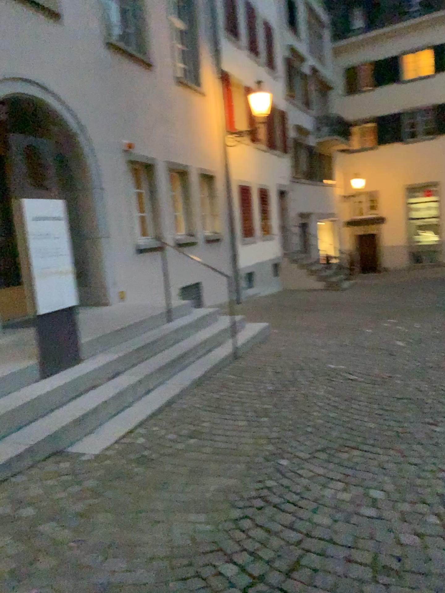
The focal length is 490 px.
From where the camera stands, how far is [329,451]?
3.32m

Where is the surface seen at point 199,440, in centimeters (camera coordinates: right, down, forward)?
(-16, 109, 357)

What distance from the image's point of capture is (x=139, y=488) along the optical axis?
2.87m

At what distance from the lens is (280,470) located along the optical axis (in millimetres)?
3068

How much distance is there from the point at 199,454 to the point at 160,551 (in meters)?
1.08

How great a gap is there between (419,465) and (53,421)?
2508 mm

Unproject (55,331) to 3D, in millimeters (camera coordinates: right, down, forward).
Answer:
(-1420, 354, 4227)

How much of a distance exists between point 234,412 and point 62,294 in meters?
1.78

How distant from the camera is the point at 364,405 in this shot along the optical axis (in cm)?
419

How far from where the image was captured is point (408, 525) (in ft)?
8.00

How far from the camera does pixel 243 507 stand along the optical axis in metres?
2.64

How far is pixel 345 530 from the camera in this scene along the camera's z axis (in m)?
2.41

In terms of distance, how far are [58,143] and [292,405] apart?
3123 millimetres

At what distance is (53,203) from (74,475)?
7.64ft

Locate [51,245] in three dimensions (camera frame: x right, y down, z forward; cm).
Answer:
(-146, -38, 423)

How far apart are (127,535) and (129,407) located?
1788 millimetres

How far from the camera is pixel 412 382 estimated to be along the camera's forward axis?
186 inches

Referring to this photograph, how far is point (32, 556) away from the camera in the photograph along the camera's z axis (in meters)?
2.22
